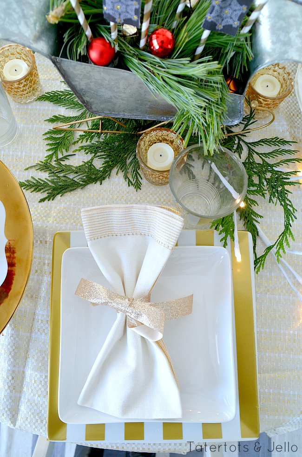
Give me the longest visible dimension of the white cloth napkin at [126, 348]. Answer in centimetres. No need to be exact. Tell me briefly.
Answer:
Somewhere around 27 cm.
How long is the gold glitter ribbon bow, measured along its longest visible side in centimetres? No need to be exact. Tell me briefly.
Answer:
Around 15 cm long.
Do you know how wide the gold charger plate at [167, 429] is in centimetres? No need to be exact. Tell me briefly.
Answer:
My estimate is 29 cm.
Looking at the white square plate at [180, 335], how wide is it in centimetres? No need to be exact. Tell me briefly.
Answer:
Somewhere near 23 cm.
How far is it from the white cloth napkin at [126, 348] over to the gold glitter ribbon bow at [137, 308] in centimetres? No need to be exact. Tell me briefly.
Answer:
About 6 cm, straight-line.
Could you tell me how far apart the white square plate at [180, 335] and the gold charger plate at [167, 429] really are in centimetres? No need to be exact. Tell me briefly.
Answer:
Estimated: 12 cm.
